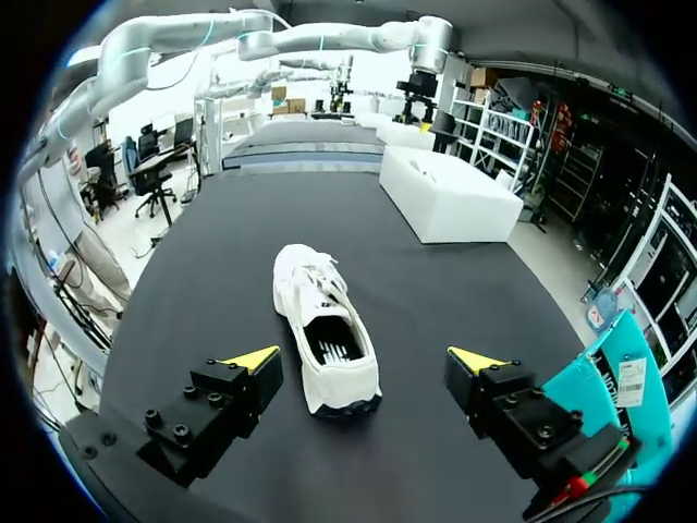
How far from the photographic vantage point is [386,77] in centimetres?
305.1

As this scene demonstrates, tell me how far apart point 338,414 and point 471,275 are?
1.268ft

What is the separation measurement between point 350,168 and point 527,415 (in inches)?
37.47

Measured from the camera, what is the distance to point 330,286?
0.27 m

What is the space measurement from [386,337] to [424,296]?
11.5cm

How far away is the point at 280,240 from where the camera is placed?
18.67 inches

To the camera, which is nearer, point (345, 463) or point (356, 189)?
point (345, 463)

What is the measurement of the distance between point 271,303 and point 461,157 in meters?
4.82

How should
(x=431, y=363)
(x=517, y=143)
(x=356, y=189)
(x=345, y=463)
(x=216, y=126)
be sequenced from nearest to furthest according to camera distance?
(x=345, y=463) → (x=431, y=363) → (x=356, y=189) → (x=216, y=126) → (x=517, y=143)

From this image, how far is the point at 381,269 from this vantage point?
0.44 m

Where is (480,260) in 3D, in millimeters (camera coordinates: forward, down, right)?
(505, -17, 281)

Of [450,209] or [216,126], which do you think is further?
[216,126]

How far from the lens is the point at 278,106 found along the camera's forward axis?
10.610ft

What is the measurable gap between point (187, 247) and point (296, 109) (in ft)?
13.85

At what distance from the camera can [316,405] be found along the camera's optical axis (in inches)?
8.58

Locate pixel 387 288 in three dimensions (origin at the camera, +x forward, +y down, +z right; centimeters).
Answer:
(40.7, 3.6, 4.0)

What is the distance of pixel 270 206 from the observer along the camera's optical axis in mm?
583

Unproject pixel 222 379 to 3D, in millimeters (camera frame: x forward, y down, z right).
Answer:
(64, 40, -51)

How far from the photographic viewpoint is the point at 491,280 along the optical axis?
0.46 m

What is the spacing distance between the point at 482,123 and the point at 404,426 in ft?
14.07

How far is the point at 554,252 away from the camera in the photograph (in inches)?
88.56

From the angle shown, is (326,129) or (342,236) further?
(326,129)

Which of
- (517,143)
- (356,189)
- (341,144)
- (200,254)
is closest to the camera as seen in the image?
(200,254)
